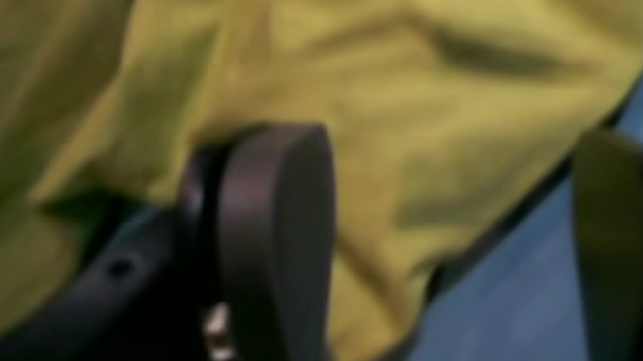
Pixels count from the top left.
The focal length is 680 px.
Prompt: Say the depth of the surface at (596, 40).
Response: The surface at (596, 40) sits about 190 mm away.

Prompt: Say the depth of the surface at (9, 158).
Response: The surface at (9, 158) sits about 363 mm away.

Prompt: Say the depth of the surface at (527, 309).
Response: The surface at (527, 309) sits about 188 mm away.

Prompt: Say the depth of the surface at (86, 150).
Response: The surface at (86, 150) sits about 292 mm away.

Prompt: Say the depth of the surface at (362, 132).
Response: The surface at (362, 132) sits about 211 mm away.

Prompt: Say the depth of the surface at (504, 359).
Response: The surface at (504, 359) sits about 189 mm away.

